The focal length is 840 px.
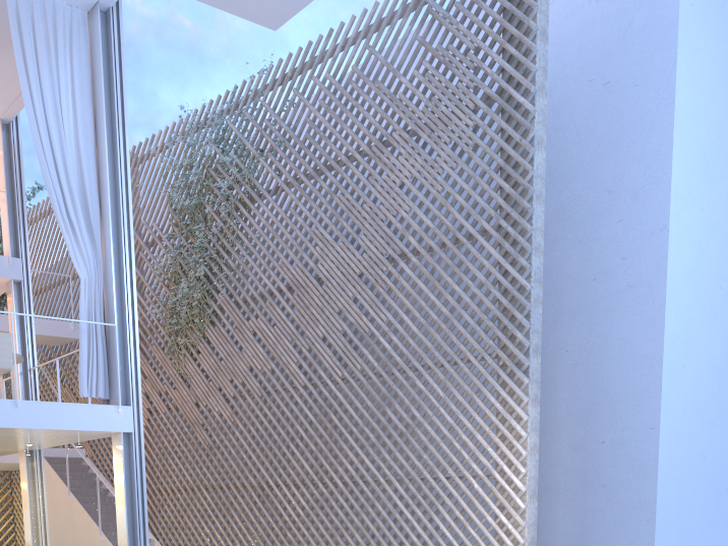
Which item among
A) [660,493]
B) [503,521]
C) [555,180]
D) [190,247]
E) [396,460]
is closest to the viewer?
[503,521]

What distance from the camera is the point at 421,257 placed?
251 inches

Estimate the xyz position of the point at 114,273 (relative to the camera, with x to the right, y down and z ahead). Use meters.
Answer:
(-1.59, -0.01, 5.73)

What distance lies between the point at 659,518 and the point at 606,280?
170 centimetres

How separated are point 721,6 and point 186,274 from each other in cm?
443

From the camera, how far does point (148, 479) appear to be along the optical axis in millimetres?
8241

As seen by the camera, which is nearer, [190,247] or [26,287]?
[26,287]

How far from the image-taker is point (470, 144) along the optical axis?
244 inches

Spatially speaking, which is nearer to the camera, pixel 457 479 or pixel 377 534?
pixel 457 479

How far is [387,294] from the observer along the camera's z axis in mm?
6469

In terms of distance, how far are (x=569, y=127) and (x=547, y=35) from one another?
93 centimetres

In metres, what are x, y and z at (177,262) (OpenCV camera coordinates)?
(-1.66, -0.09, 8.11)

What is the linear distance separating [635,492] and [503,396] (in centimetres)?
125

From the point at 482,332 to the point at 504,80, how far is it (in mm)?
1485

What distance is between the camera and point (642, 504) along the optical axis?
19.1ft

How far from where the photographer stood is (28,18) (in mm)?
5827

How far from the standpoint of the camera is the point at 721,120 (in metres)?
6.74

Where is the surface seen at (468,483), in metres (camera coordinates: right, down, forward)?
(0.90, 1.64, 7.04)

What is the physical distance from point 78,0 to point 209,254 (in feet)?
7.95

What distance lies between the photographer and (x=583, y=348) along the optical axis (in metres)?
6.48

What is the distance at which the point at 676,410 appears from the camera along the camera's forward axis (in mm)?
6022

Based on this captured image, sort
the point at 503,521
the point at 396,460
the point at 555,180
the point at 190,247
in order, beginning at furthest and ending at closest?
1. the point at 190,247
2. the point at 555,180
3. the point at 396,460
4. the point at 503,521

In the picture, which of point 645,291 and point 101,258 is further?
point 645,291
